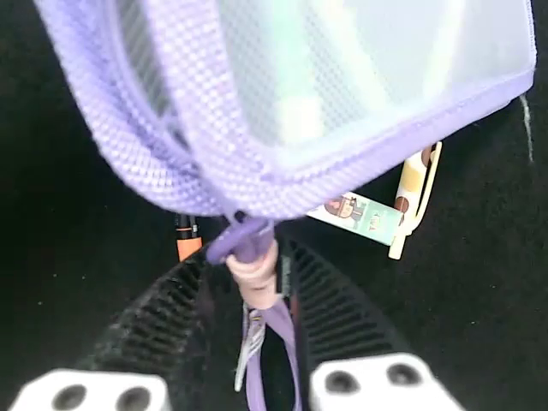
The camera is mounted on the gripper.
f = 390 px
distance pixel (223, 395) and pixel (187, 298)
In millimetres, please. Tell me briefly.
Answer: Pixel (223, 395) and pixel (187, 298) sit about 104 mm from each other.
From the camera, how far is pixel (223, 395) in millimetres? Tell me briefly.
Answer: The depth of pixel (223, 395) is 182 mm.
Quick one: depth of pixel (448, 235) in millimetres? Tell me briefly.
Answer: Along the camera's viewing axis, pixel (448, 235) is 200 mm out.
